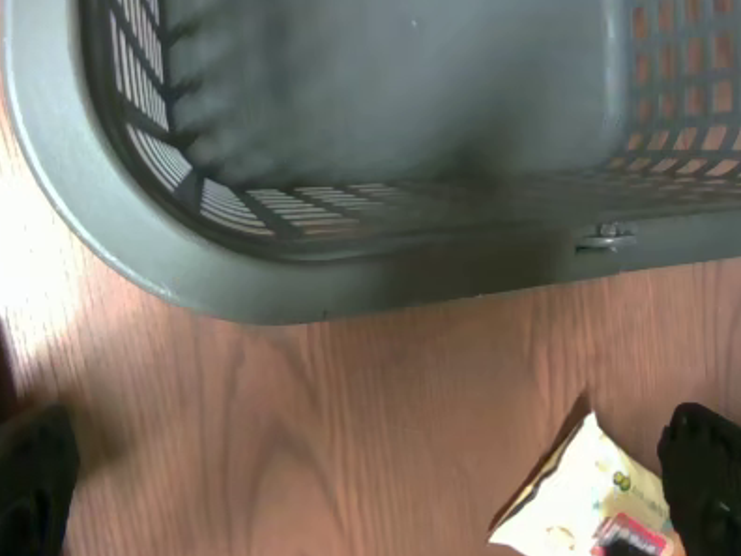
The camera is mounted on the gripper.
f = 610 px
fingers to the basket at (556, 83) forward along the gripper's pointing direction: 16.3 inches.
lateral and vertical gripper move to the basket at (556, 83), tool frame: Right: 6.1 inches, down: 1.5 inches.
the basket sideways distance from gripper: Right: 6.1 inches.
